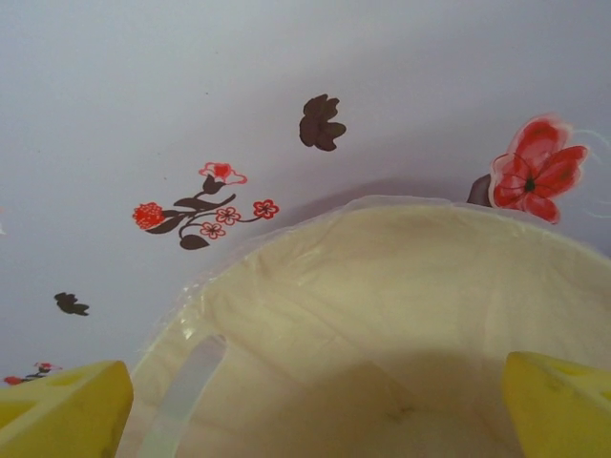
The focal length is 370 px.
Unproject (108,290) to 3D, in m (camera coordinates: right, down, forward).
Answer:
(-0.204, 0.062, 0.377)

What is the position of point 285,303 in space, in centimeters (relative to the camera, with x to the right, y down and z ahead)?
(-1.5, 5.1, 25.7)

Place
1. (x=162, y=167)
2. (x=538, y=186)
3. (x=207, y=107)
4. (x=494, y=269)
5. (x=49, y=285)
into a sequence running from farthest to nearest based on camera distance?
(x=49, y=285) > (x=538, y=186) > (x=162, y=167) > (x=207, y=107) > (x=494, y=269)

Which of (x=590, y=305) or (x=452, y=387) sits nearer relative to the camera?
(x=590, y=305)

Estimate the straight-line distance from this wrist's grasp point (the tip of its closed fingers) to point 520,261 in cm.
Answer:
13.8

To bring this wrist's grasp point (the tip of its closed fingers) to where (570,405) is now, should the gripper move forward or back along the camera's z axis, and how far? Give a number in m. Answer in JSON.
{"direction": "back", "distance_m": 0.024}

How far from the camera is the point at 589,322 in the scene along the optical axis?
6.40 inches

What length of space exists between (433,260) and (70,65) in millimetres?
251

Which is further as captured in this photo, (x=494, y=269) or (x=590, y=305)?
(x=494, y=269)

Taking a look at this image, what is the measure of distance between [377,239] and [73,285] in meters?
0.317

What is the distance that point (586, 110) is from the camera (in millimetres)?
252

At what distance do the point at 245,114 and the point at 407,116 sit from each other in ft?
0.359

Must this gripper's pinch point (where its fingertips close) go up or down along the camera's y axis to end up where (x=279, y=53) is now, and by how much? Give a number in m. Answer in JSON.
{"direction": "up", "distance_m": 0.142}

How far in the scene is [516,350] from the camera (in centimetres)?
23.4

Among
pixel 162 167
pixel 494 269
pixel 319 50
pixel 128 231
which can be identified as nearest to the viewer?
pixel 494 269

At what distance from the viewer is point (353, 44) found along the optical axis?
21.9 cm

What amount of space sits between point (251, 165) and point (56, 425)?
0.738 feet

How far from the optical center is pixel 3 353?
457mm

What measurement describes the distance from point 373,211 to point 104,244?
248 millimetres

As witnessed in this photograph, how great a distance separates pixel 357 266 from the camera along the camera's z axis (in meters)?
0.248

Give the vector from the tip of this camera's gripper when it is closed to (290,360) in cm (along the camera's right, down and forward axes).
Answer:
(-1.5, 6.5, 19.5)

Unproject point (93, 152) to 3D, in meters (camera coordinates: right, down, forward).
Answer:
(-0.155, -0.056, 0.266)

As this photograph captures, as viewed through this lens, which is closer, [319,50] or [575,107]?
[319,50]

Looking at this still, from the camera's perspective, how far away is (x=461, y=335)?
0.883ft

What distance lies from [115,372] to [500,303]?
205 millimetres

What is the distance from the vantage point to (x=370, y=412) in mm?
354

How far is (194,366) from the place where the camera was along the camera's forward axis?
0.228 metres
